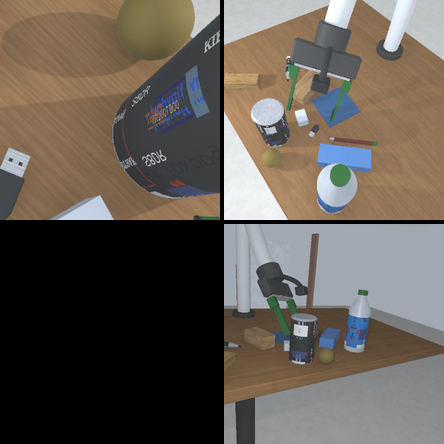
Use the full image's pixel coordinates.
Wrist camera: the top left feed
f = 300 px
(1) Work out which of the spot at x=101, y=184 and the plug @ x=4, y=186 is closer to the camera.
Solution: The plug @ x=4, y=186
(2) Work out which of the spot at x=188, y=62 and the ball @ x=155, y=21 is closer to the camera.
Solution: The spot at x=188, y=62
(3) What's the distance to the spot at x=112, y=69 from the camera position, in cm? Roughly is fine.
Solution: 19 cm
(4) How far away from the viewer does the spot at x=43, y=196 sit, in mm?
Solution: 149 mm
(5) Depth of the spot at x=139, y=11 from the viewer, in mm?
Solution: 169 mm
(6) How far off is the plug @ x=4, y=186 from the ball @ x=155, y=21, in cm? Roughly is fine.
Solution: 11 cm
